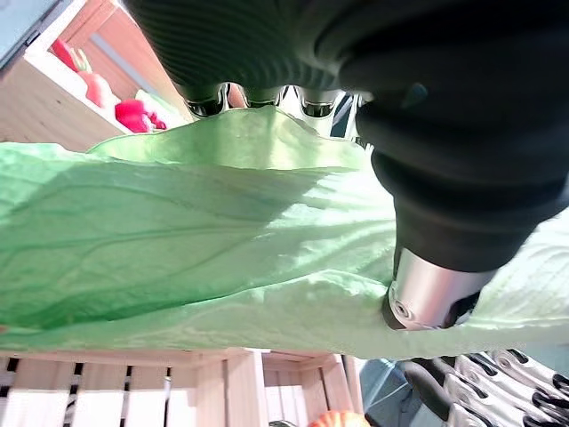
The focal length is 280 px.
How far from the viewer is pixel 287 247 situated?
112mm

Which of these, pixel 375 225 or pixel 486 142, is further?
pixel 375 225

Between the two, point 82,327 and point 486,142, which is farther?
point 82,327

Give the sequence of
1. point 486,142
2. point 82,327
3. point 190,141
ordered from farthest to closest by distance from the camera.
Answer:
point 190,141 → point 82,327 → point 486,142

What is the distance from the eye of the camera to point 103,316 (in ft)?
0.35

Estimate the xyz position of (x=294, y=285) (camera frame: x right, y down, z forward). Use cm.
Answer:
(0.1, 2.1, 10.6)

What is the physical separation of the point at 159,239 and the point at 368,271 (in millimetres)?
82

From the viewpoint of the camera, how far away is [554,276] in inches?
5.04

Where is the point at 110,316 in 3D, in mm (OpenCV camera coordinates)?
(-68, 33, 106)

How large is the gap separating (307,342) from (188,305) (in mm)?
51

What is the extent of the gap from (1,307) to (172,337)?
0.211ft

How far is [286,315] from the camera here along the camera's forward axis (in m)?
0.11

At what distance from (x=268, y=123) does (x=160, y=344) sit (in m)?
0.10

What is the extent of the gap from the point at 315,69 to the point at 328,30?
30mm

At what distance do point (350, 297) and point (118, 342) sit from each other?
3.36 inches

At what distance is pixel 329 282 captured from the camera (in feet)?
0.35

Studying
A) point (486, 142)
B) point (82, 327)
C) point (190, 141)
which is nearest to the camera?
point (486, 142)

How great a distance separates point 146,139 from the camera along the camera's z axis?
5.44 inches

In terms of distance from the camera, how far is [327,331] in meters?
0.12

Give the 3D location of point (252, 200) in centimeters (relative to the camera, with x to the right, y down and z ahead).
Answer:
(-1.6, -1.2, 11.6)

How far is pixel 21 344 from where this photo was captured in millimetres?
99

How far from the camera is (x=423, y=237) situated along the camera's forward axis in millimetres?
68
